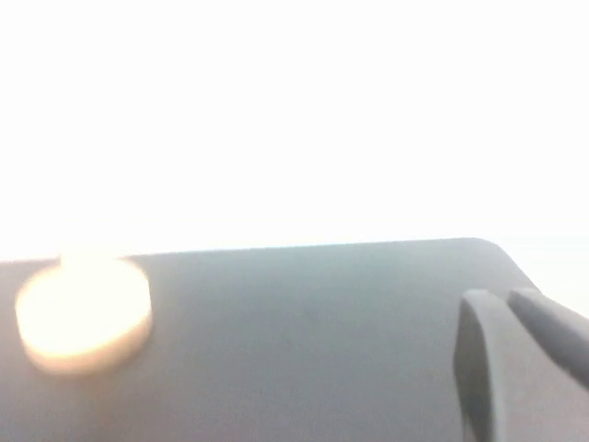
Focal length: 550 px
How far from the point at (408, 294) is the point at (167, 335)? I need it in cm. No need to be exact. 25 centimeters
What is the distance between the camera and the point at (167, 335)? I need it in cm. No need to be exact. 52 centimeters
Which is closer: the point at (415, 275), the point at (484, 366)? The point at (484, 366)
Less than 90 centimeters from the camera: is that where the point at (180, 353) is? (Y/N) Y
Estimate depth: the point at (587, 180). I need it in cm. No need to be exact. 68 centimeters
